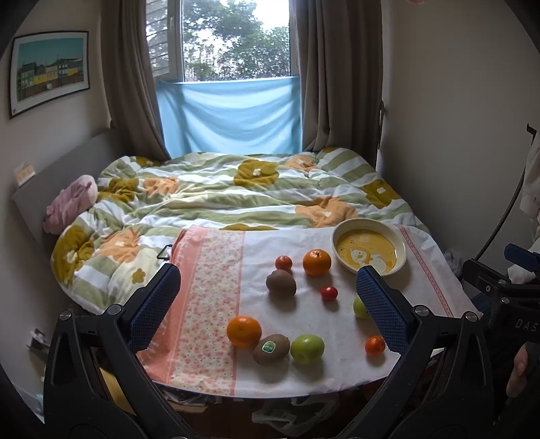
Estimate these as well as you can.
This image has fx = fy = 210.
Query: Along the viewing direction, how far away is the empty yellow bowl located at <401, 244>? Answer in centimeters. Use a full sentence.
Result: From where the picture was taken, the empty yellow bowl located at <401, 244> is about 43.7 centimeters away.
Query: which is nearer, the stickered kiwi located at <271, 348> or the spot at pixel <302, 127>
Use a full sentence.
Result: Comparing the stickered kiwi located at <271, 348> and the spot at pixel <302, 127>, the smaller distance from the camera belongs to the stickered kiwi located at <271, 348>.
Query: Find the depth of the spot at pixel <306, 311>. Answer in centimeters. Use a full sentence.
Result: The spot at pixel <306, 311> is at a depth of 35.3 centimeters.
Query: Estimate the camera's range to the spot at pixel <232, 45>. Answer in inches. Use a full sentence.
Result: In camera coordinates, the spot at pixel <232, 45> has a depth of 47.9 inches.
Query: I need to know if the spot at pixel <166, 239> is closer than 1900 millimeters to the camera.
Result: yes
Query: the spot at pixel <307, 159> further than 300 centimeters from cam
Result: no
